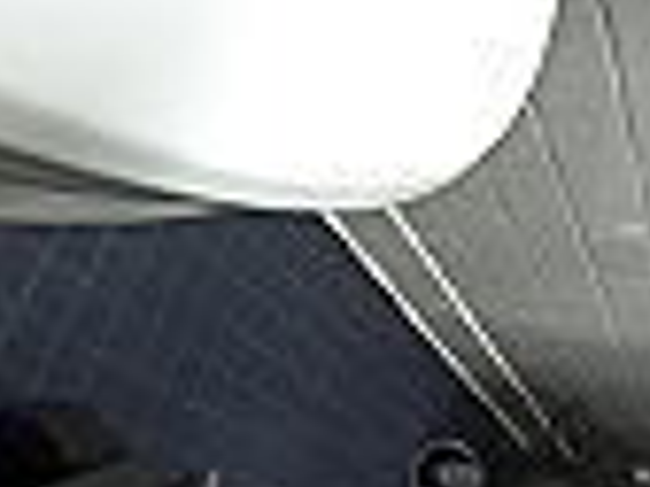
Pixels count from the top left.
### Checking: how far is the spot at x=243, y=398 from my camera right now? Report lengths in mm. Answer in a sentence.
The camera is separated from the spot at x=243, y=398 by 870 mm.

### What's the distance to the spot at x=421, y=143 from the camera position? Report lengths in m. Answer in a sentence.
The estimated depth of the spot at x=421, y=143 from the camera is 0.173 m.

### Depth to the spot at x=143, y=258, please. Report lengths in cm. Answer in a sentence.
Relative to the camera, the spot at x=143, y=258 sits at a depth of 71.8 cm.

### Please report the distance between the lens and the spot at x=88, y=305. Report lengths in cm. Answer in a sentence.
The z-distance from the camera to the spot at x=88, y=305 is 66.1 cm.

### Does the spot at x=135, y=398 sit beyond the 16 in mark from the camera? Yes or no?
yes

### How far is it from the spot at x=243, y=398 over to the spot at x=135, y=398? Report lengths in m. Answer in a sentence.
A straight line from the spot at x=243, y=398 to the spot at x=135, y=398 would be 0.183 m long.

